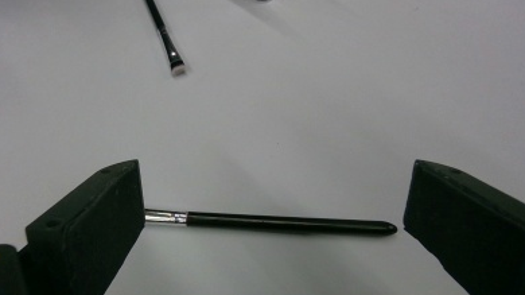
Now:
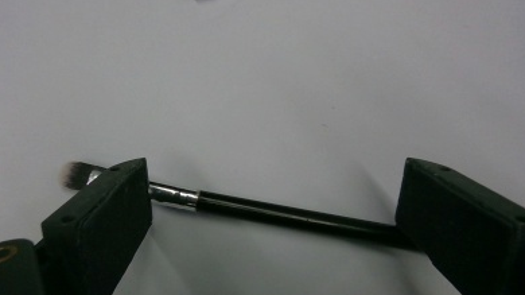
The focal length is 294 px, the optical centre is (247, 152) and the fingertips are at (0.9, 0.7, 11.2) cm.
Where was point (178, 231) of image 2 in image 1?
[170, 245]
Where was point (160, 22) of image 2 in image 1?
[149, 96]
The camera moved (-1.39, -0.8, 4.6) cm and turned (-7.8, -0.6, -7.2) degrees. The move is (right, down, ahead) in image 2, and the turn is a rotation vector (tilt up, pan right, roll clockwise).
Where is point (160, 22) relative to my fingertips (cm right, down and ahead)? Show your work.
In image 1: (149, 96)
Lens distortion: small
Without the rotation = (149, 96) rotated by (7.8, 0.6, 7.2) degrees = (159, 41)
Parallax in y = 41 - 22 = 19 px
Pixels from centre = 41 - 152 = -111 px
Depth = (focal length * move down - pixels from centre * move ahead) / parallax = (294 * (-0.8) - (-111) * 4.6) / 19 = (-235.2 - (-510.6)) / 19 = 275.4 / 19 = 14.5 cm
Right of the camera = (x - centre x) * depth / focal length = (160 - 247) * 14.5 / 294 = -4.3 cm
Down from the camera = (y - centre y) * depth / focal length = (22 - 152) * 14.5 / 294 = -6.4 cm
From the fingertips = (right, down, depth) - fingertips = (-4.3, -6.4, 14.5) - (0.9, 0.7, 11.2) = (-5.2, -7.1, 3.3) cm
If I closed now, would that point be between the fingertips? no
